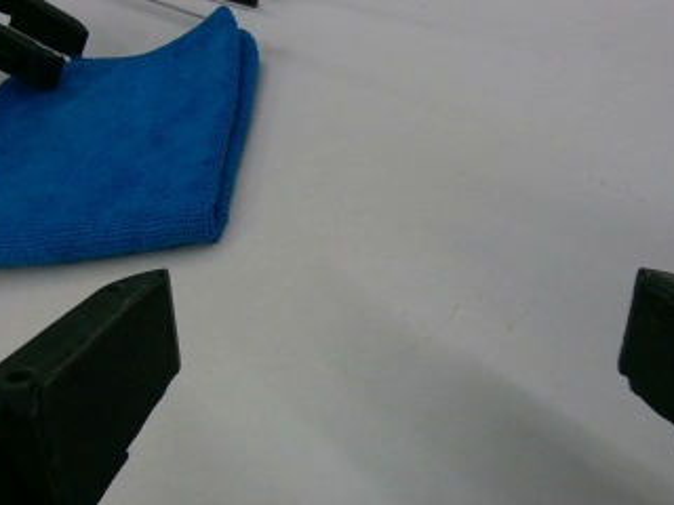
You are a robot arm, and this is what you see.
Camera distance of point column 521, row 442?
12.6 cm
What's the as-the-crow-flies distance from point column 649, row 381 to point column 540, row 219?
9.8 cm
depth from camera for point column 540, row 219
17.0 cm
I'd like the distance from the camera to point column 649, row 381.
8.1 cm
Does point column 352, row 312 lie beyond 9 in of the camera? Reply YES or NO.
NO
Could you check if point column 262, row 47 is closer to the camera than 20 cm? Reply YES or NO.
NO
